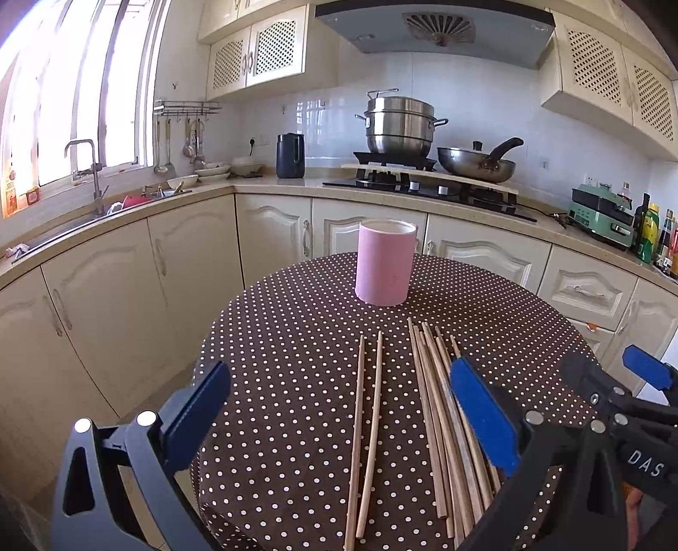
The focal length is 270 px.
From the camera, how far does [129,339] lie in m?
0.721

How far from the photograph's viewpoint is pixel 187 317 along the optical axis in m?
0.971

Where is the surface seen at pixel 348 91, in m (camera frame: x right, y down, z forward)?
(0.050, -1.017, 1.210)

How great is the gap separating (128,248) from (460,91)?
1.537 metres

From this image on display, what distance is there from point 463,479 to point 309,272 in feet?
1.300

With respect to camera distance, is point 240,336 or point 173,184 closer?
point 240,336

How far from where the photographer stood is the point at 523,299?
402 mm

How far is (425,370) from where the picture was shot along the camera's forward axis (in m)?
0.252

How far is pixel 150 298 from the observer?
0.792 metres

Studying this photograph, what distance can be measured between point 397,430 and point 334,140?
1.487 m

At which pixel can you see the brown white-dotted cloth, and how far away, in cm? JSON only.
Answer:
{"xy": [295, 325], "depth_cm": 33.2}

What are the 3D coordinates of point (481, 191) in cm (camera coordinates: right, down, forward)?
(55.9, -33.4, 90.2)

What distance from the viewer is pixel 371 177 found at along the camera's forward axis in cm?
100.2

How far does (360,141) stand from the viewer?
1312mm

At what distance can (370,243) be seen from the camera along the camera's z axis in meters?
0.349

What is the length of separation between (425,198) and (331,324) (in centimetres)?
62.2

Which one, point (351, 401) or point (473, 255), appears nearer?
point (351, 401)

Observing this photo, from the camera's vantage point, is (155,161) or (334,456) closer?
(334,456)

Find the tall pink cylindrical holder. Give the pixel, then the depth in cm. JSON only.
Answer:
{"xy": [384, 263], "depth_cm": 35.2}
